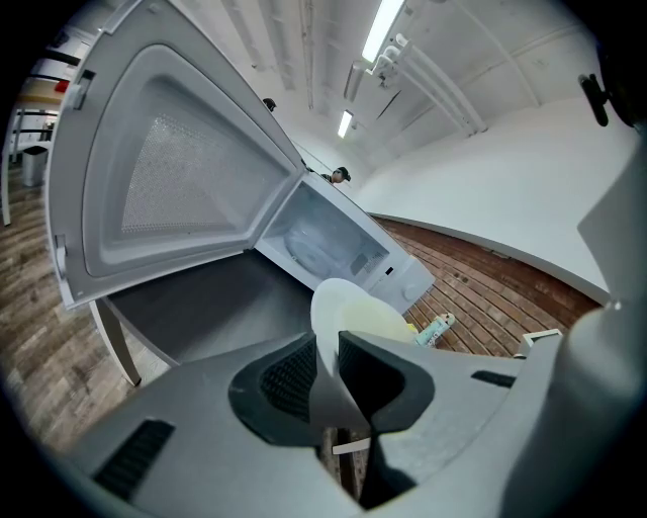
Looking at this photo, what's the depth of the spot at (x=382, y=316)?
Estimated at 15.8cm.
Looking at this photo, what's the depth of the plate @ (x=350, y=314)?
Estimated at 14.7cm.
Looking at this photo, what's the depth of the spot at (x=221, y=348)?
Estimated at 15.0cm.
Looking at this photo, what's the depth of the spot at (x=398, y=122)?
Estimated at 211.0cm.
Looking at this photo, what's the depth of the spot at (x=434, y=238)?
Estimated at 110.4cm.
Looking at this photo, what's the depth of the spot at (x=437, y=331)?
Estimated at 59.2cm.
